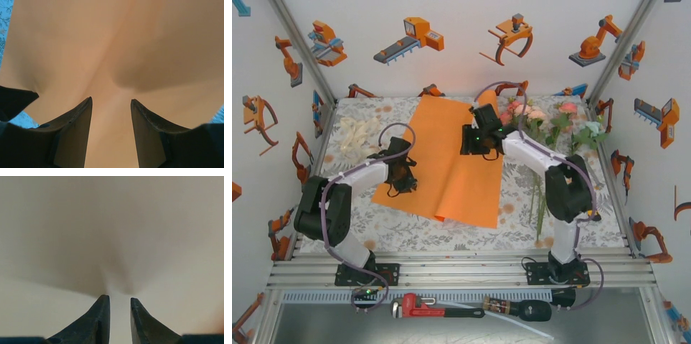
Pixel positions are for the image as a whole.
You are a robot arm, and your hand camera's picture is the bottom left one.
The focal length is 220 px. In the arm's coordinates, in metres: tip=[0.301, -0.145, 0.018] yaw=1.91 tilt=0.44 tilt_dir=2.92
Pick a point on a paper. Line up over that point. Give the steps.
Paper: pixel (120, 206)
Spot straight below the gripper: (116, 292)
Offset right in the picture ≈ 0.003 m
Offset up in the picture ≈ 0.062 m
Picture right, in the arm's axes = (cos(yaw), sin(yaw)) = (cos(1.91), sin(1.91)) = (-0.333, 0.943)
Picture up, in the arm's axes = (-sin(yaw), cos(yaw)) = (-0.943, -0.333)
Move = offset right × picture right + offset up × picture up = 0.003 × (-0.333, 0.943) + 0.062 × (-0.943, -0.333) = (-0.059, -0.018) m
Target = tip + move = (0.301, -0.145) + (-0.059, -0.018) = (0.242, -0.163) m
Length of the move = √((-0.059)² + (-0.018)²) = 0.062 m
Lined up before the move (within 0.02 m)? 0.062 ≥ 0.02, so no
